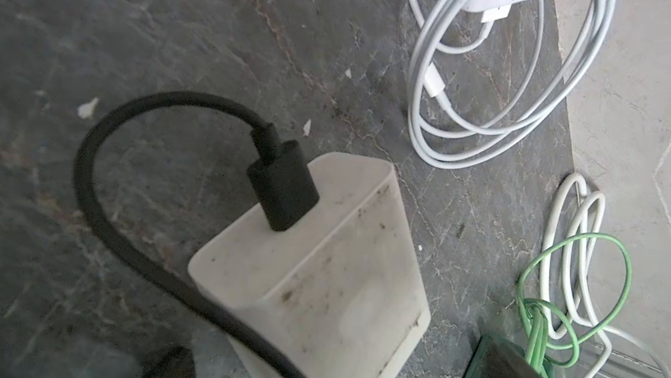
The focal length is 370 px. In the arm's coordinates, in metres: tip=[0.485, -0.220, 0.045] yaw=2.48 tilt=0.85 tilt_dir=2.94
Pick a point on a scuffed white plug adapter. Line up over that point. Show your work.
Scuffed white plug adapter: pixel (315, 283)
Spot straight below the gripper: (336, 374)
Gap right in the picture ≈ -0.008 m
Gap up in the picture ≈ 0.025 m
Picture right, in the arm's axes = (cos(yaw), sin(yaw)) = (cos(2.48), sin(2.48)) = (-0.789, 0.614)
Picture up, in the arm's axes = (-sin(yaw), cos(yaw)) = (-0.614, -0.789)
Move = gap right × picture right + gap up × picture up = -0.008 × (-0.789, 0.614) + 0.025 × (-0.614, -0.789) = (-0.009, -0.025) m
Target = tip + move = (0.485, -0.220) + (-0.009, -0.025) = (0.476, -0.245) m
Distance to move = √((-0.009)² + (-0.025)²) = 0.027 m
Already lined up (within 0.02 m)? 0.027 ≥ 0.02, so no
